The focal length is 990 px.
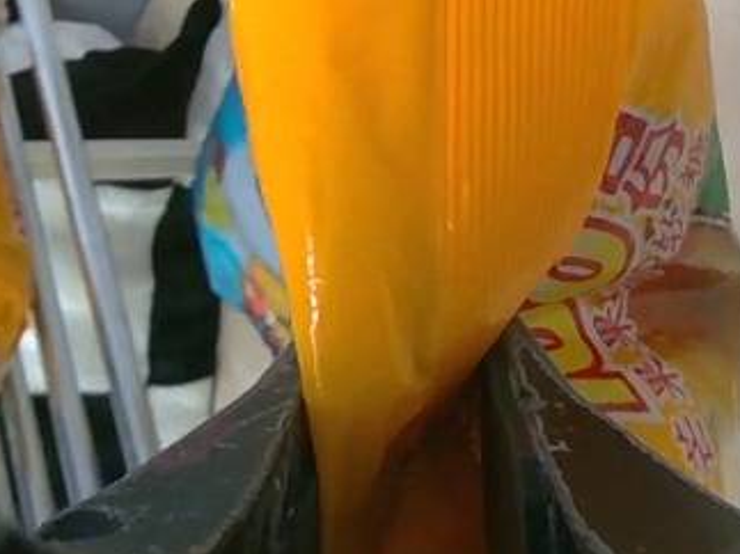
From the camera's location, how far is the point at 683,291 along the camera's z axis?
0.170m

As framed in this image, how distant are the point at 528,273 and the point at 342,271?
24 millimetres

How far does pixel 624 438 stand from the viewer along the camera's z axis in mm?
93

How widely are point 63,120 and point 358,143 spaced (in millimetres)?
245

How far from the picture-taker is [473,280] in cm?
11.3

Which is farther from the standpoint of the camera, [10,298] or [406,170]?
[10,298]

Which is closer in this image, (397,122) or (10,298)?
(397,122)

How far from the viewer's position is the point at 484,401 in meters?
0.114

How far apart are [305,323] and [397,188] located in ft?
0.059

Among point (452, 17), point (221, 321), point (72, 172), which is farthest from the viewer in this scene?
point (221, 321)

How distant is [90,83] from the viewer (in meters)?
0.622

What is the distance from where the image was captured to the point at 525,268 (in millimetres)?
117

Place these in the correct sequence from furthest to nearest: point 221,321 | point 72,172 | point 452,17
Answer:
point 221,321 > point 72,172 > point 452,17

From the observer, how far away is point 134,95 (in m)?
0.568

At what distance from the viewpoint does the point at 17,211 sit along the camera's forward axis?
34.3cm

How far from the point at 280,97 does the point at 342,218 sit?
15 millimetres

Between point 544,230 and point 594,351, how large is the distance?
43mm

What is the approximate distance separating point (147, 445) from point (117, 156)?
0.932ft

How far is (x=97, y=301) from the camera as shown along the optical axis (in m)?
0.306

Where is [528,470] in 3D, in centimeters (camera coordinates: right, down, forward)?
(1.4, 1.6, 8.6)

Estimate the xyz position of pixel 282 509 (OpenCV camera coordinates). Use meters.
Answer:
(-0.006, 0.018, 0.079)

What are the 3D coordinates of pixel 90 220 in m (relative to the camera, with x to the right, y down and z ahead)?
(-0.087, -0.018, 0.317)
